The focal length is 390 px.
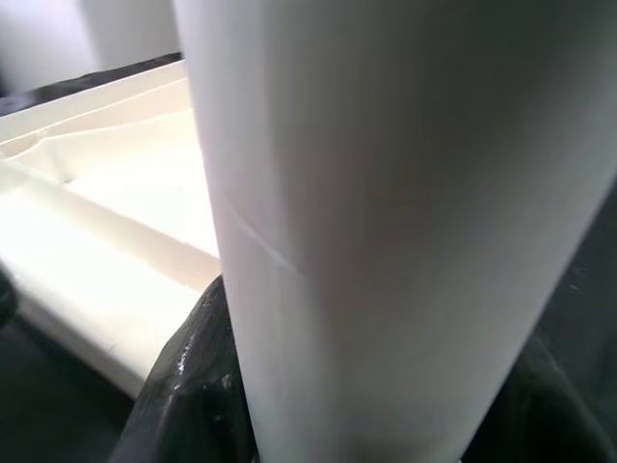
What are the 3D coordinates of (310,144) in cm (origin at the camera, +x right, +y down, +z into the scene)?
(0.0, -1.0, 4.6)

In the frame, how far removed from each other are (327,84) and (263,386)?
4.4 centimetres

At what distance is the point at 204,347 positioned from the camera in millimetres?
61

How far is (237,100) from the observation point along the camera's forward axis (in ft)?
0.16

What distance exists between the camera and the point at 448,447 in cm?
6.0

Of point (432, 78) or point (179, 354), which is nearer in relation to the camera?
point (432, 78)

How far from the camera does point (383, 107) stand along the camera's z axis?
43 mm

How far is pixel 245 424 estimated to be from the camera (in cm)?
6.2

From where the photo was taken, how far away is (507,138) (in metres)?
0.04

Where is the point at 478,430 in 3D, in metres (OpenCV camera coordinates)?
(0.027, 0.032, 0.061)

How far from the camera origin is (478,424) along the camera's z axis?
6.2 centimetres

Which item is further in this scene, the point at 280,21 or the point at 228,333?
the point at 228,333

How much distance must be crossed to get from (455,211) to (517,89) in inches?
0.60

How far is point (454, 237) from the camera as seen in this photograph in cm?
5.0

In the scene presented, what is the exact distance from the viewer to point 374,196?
4.8 centimetres

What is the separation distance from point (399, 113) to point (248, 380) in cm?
4.6

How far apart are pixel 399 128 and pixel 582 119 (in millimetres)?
23

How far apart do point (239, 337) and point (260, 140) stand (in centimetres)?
3.0

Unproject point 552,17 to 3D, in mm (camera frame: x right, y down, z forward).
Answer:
(25, -21, 40)

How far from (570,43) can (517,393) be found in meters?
0.05
